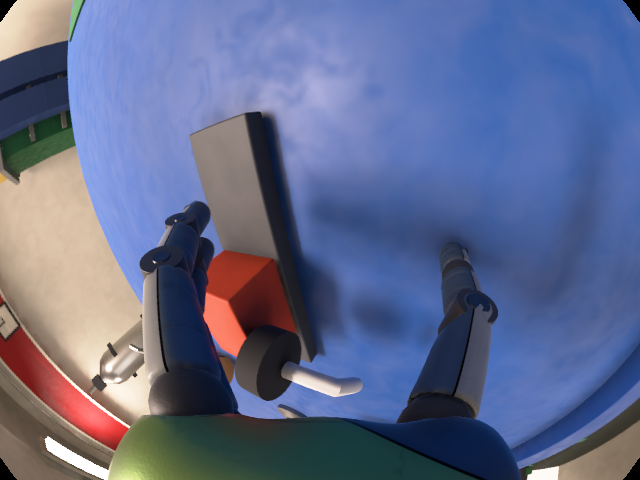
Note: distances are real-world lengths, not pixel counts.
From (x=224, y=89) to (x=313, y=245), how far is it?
14.4cm

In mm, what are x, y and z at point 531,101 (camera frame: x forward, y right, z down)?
(69, 109, -72)

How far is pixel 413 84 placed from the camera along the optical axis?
97 mm

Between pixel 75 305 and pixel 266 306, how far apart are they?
5.050m

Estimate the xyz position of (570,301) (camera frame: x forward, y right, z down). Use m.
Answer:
(0.097, 0.189, 0.046)

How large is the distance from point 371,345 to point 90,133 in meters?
0.739

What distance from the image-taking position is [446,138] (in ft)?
0.340

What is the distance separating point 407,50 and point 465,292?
0.121 metres

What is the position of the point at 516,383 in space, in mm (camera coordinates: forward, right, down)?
(152, 211, 154)

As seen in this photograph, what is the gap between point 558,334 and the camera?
11.1 centimetres

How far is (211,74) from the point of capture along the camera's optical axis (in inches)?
5.57

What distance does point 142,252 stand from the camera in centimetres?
41.9

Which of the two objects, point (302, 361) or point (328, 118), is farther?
point (302, 361)

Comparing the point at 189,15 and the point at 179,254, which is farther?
the point at 189,15

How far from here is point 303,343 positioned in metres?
0.230

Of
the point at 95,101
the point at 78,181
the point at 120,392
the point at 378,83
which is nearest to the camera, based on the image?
the point at 378,83

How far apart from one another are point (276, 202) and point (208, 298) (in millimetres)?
87

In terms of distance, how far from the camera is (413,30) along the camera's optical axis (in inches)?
3.13

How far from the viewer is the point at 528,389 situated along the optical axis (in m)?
0.147

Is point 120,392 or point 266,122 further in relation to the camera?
point 120,392

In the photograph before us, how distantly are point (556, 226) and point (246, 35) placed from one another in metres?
0.240

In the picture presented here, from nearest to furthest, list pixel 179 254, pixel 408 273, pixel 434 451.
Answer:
pixel 434 451
pixel 179 254
pixel 408 273

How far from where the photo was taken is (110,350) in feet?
6.578
